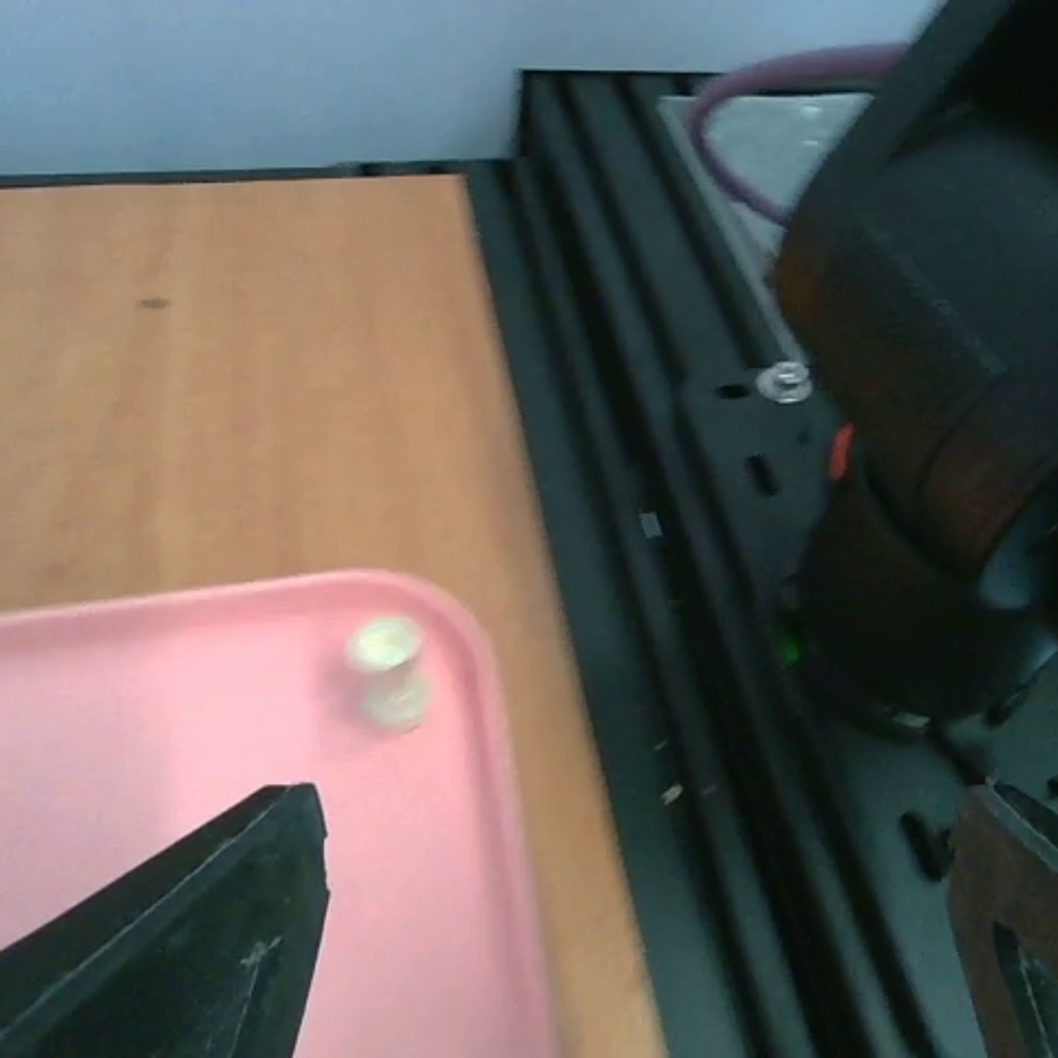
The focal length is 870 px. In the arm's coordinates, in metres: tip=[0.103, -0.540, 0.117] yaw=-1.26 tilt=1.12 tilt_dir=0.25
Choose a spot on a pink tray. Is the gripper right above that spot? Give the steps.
Pink tray: pixel (109, 726)
Where the gripper would land: (579, 1015)
Offset right in the image ≈ -0.111 m
Offset up in the image ≈ 0.054 m
Image right, in the arm's axes = (cos(yaw), sin(yaw)) = (cos(-1.26), sin(-1.26)) = (0.306, -0.952)
Image up, in the arm's axes = (-sin(yaw), cos(yaw)) = (0.952, 0.306)
Move = offset right × image right + offset up × image up = -0.111 × (0.306, -0.952) + 0.054 × (0.952, 0.306) = (0.017, 0.122) m
New position = tip + move = (0.103, -0.540) + (0.017, 0.122) = (0.120, -0.418) m
Length of the move = √(0.017² + 0.122²) = 0.123 m
Lined up (within 0.02 m)? 0.123 ≥ 0.02, so no
